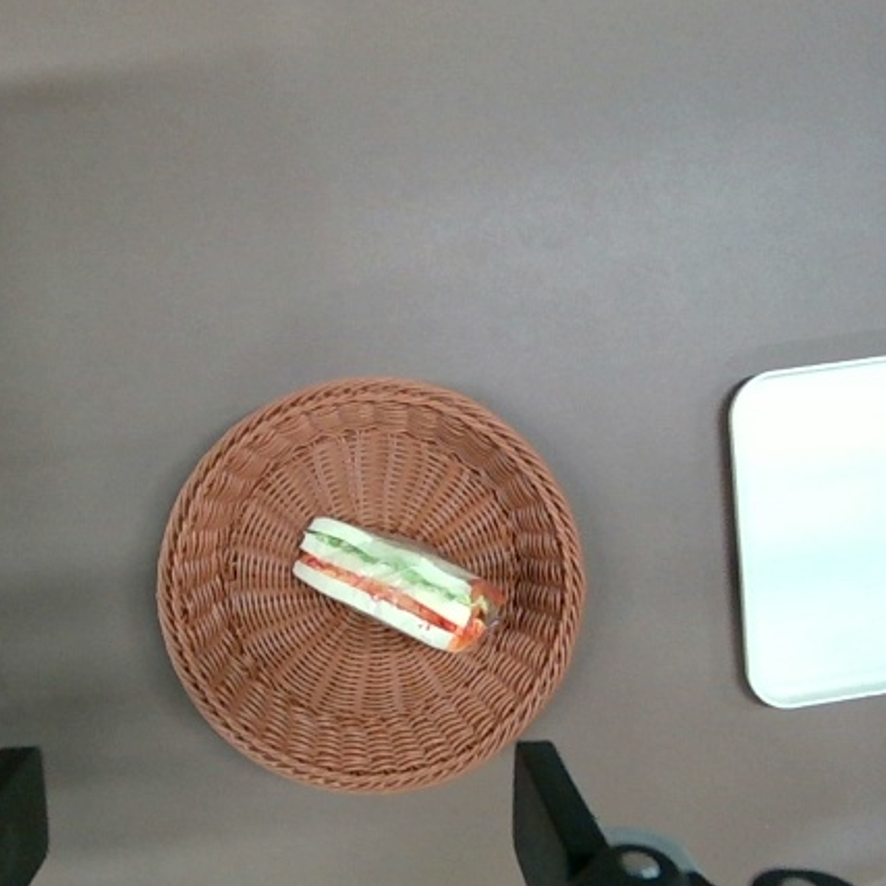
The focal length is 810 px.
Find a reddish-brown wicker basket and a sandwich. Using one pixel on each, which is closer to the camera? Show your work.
Reddish-brown wicker basket: at (324, 696), depth ≈ 60.3 cm
Sandwich: at (395, 582), depth ≈ 51.4 cm
Depths: 51.4 < 60.3
Answer: sandwich
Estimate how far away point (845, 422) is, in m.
0.61
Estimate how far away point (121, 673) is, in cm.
60.8
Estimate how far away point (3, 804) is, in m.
0.13
